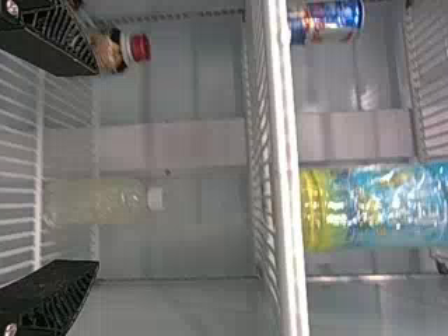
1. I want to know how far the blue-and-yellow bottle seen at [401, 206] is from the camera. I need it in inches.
8.7 in.
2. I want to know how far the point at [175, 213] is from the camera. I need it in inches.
21.5 in.
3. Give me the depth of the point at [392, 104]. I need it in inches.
21.6 in.
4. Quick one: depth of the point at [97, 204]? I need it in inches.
14.9 in.
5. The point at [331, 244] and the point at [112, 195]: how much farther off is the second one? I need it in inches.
6.0 in.
